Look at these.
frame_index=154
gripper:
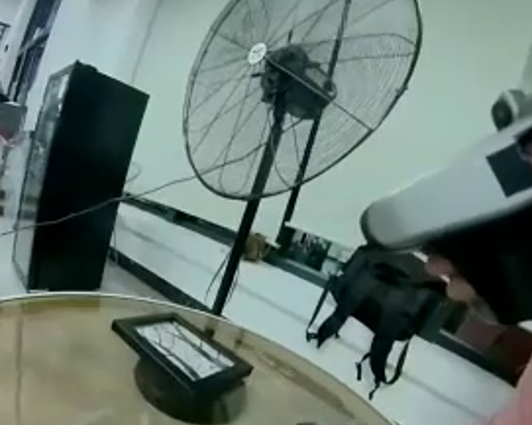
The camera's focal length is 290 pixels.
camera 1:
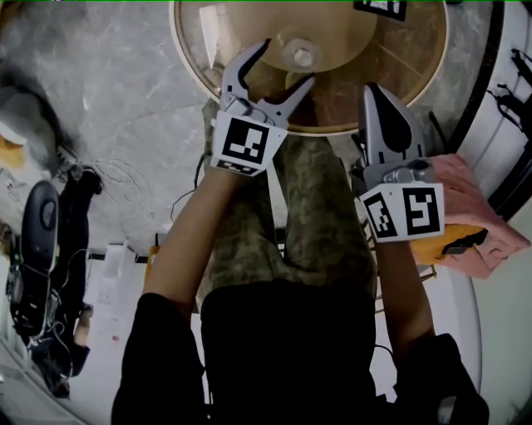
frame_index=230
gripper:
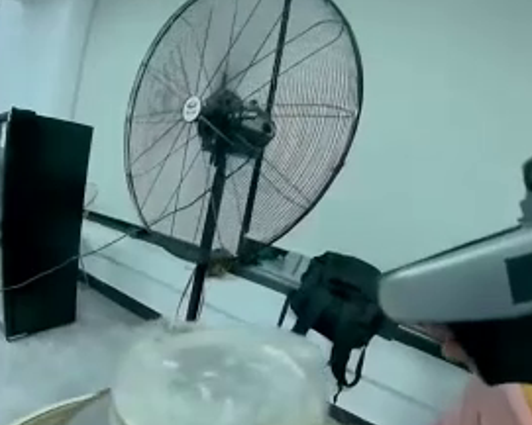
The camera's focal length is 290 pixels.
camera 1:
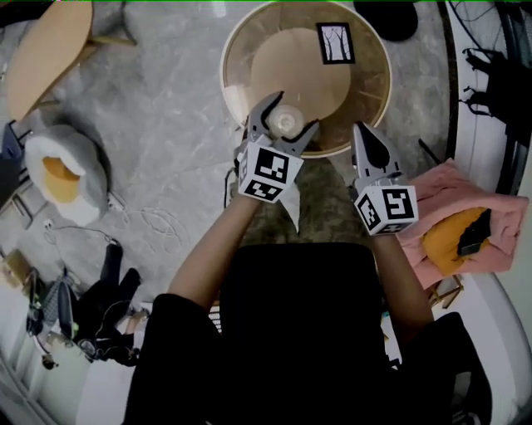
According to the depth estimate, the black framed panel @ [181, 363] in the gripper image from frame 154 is 29.6 centimeters from the camera.
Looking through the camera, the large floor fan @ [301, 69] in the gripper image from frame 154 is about 85.0 centimeters away.
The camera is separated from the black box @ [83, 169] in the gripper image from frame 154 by 120.2 centimeters.
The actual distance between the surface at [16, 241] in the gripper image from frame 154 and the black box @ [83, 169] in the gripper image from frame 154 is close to 61.1 centimeters.
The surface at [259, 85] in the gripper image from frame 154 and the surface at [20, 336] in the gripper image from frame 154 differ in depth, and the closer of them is the surface at [20, 336] in the gripper image from frame 154.
